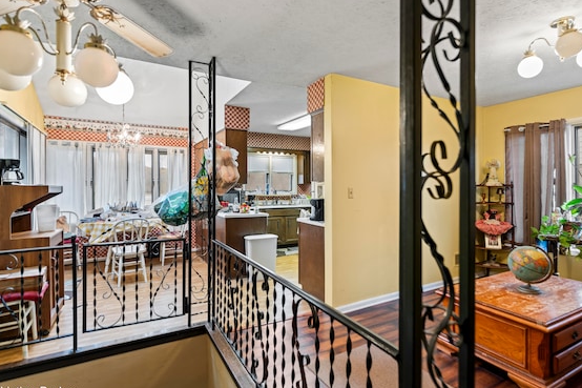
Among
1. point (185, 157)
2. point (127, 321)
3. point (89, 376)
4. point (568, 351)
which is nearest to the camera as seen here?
point (568, 351)

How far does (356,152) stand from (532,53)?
1677mm

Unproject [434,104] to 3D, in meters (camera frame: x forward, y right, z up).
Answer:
(0.84, 0.41, 0.25)

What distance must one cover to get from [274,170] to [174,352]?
5286mm

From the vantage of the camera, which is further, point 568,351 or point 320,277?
point 320,277

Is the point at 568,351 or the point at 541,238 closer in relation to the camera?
the point at 568,351

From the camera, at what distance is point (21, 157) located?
162 inches

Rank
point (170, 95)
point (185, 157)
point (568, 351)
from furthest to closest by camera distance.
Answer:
point (185, 157), point (170, 95), point (568, 351)

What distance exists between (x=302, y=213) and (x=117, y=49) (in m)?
3.51

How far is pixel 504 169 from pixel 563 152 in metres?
0.73

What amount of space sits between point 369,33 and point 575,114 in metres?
3.12

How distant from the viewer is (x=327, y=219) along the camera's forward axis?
322cm

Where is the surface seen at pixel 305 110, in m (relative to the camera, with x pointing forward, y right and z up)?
(4.95, 0.24, 1.38)

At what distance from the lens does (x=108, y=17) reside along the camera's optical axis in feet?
4.67

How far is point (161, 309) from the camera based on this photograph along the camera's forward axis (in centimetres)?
338

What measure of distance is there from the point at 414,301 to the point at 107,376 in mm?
2752

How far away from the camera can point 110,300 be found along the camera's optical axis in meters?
3.68

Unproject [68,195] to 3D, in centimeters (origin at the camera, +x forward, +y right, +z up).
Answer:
(552, -406, -2)

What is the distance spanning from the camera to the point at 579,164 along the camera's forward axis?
3.67 metres

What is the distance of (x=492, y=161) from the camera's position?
4179 millimetres

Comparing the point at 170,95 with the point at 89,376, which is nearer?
the point at 89,376

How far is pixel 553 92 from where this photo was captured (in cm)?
375

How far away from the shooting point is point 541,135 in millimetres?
3809
